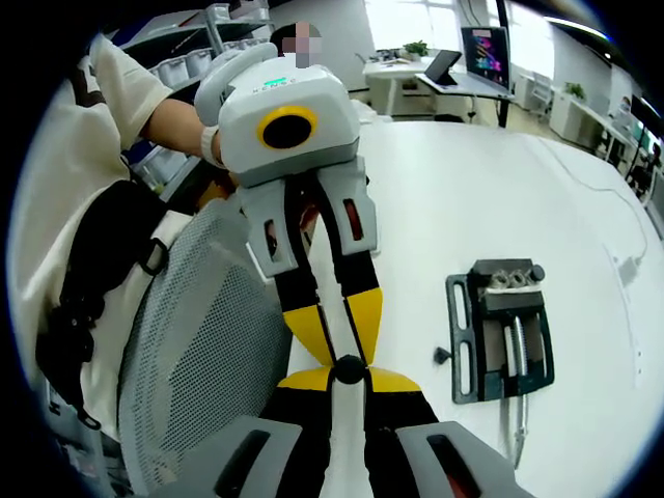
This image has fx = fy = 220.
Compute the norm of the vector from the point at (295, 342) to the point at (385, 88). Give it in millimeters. 3000
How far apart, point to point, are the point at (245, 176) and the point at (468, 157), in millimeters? 462
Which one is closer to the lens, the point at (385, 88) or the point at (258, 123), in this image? point at (258, 123)
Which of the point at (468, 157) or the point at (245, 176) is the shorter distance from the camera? point at (245, 176)
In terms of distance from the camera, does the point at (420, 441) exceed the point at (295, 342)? No
